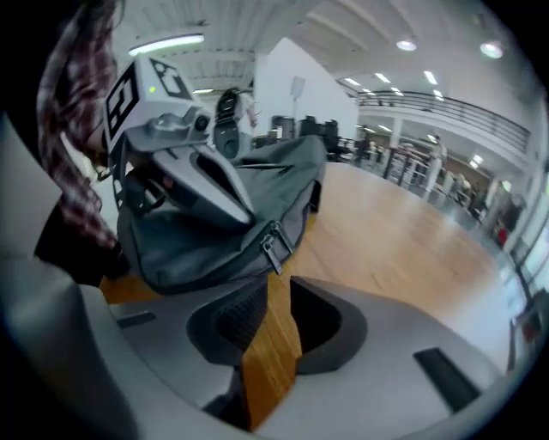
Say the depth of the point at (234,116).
1.18 m
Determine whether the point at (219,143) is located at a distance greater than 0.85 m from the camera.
yes
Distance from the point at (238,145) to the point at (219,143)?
0.23 m
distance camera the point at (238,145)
1.36 m
